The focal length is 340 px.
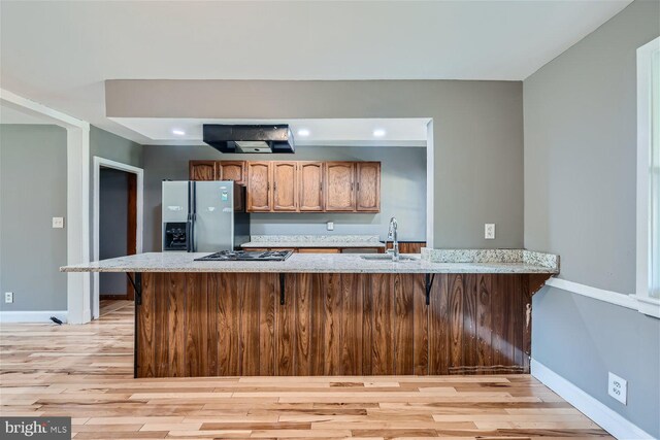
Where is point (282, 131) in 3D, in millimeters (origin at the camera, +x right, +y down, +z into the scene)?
(-407, -753, 2867)

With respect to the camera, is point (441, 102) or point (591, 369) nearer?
point (591, 369)

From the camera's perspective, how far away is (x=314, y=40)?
2039 millimetres

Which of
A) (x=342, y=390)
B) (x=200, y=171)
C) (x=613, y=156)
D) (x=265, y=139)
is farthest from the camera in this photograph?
(x=200, y=171)

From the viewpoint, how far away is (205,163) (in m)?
4.50

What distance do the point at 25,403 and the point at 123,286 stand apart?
2987mm

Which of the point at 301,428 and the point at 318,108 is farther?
the point at 318,108

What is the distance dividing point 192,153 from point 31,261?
2235 millimetres

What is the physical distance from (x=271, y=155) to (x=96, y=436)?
3507 mm

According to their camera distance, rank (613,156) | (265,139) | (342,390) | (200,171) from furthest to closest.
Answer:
(200,171) → (265,139) → (342,390) → (613,156)

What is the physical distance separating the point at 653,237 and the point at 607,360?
0.73 m

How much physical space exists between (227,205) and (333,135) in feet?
5.09

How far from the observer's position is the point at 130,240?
15.9 feet

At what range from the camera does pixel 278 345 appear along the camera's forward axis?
8.16 ft

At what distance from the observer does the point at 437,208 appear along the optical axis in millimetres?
2627

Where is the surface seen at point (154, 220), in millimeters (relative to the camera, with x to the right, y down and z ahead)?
(-2509, 0, 4816)

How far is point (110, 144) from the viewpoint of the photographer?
416 cm

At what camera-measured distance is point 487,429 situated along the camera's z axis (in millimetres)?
1861

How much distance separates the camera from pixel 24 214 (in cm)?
381

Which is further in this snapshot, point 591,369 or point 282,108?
point 282,108

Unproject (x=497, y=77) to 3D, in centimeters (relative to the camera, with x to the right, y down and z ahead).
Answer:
(128, -109, 258)

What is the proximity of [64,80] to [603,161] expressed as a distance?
373 centimetres

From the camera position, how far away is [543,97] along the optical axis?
240 cm
